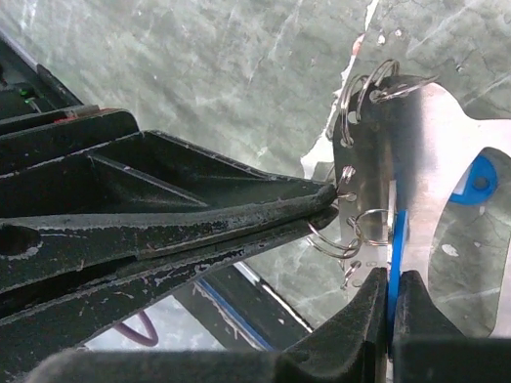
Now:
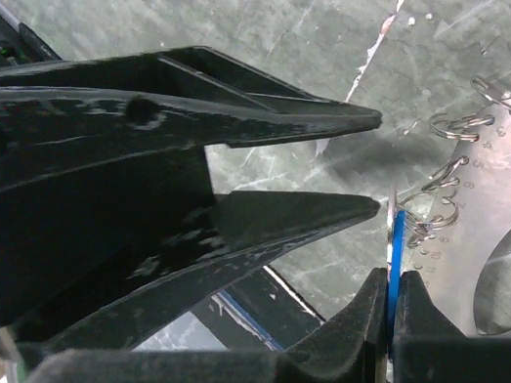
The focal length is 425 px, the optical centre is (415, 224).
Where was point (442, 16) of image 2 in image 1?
[411, 32]
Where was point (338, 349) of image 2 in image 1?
on the gripper
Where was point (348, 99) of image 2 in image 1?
[327, 125]
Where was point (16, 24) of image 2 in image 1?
[34, 66]
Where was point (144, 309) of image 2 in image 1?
moved
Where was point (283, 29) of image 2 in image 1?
[260, 56]
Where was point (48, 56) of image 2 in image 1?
[63, 94]
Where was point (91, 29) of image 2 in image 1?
[94, 66]
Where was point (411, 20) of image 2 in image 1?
[381, 38]
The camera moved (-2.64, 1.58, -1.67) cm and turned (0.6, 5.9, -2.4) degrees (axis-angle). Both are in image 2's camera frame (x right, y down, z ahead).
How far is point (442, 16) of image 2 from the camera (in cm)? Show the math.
Match in image 1: (411, 32)
Lens distortion: small
With the camera's turn undone = (411, 32) rotated by (-0.6, -5.9, 2.4) degrees = (375, 35)
Shift in x = 375 - 442 = -67 px
Pixels from centre = 375 - 415 = -40 px
Depth = (focal length * move right - pixels from centre * move ahead) / shift = (425 * (-2.64) - (-40) * (-1.67)) / (-67) = (-1122 - 66.8) / (-67) = -1188.8 / (-67) = 17.7 cm
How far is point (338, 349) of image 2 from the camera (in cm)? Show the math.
Match in image 1: it moves with the camera, so can't triangulate
Depth ≈ 7.8 cm
